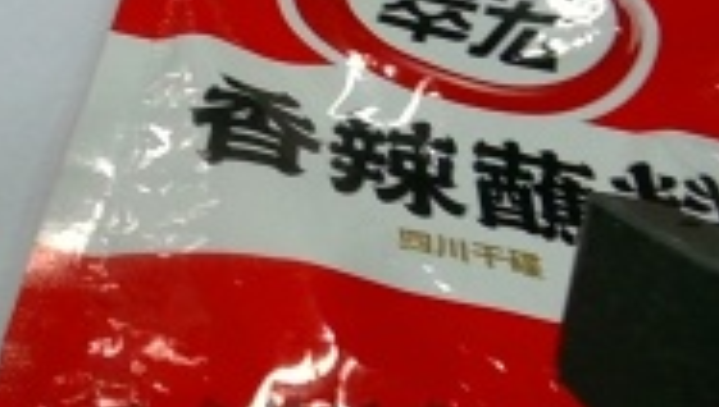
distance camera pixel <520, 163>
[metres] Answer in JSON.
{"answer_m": 0.180}

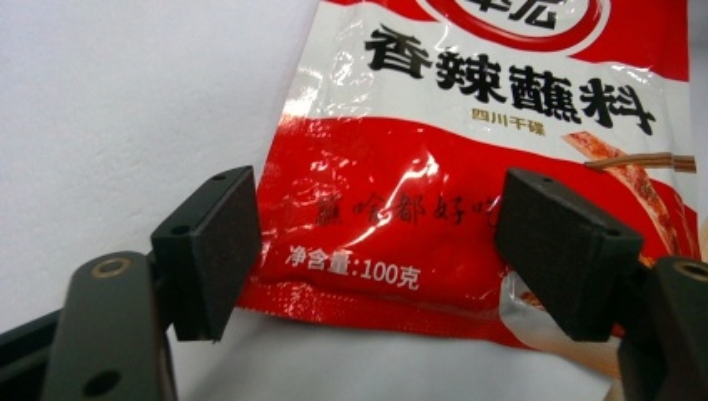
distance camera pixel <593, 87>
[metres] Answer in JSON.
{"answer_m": 0.139}

